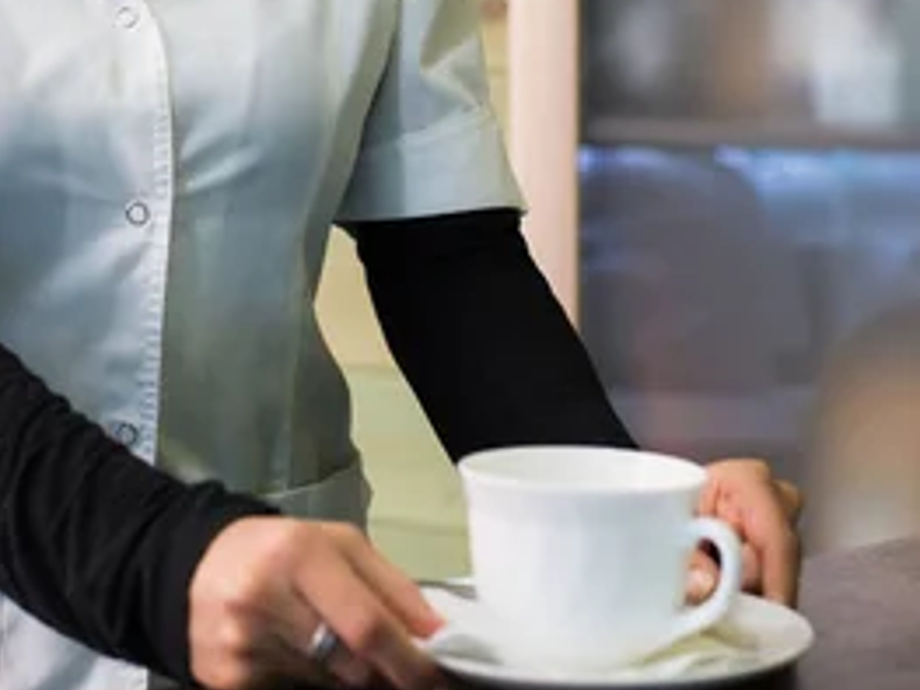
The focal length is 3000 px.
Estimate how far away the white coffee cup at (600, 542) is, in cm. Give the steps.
Edges: (470, 555), (742, 555)
Actual span ≈ 10.8 cm
Apparent span = 742 - 470 = 272 px
Depth = focal length · actual span / apparent span = 3000 · 10.8 / 272 = 119.1 cm
